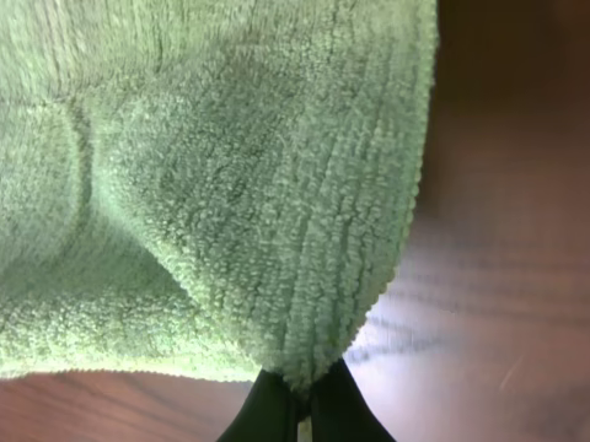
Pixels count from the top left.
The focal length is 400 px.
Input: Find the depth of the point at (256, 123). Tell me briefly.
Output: Close to 149mm.
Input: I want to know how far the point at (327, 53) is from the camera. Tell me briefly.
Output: Close to 140mm.
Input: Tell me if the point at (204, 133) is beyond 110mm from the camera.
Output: yes
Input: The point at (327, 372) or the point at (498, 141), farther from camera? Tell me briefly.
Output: The farther one is the point at (498, 141).
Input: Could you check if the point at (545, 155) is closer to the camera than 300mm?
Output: yes
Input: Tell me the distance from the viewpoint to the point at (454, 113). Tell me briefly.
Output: The camera is 139mm from the point at (454, 113).
